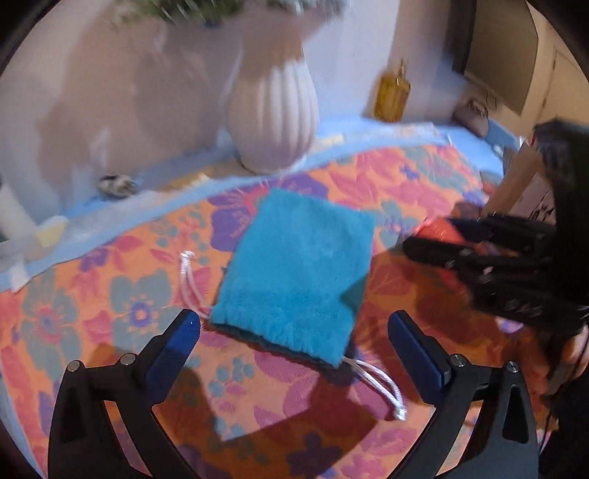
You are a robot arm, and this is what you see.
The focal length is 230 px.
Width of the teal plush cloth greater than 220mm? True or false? False.
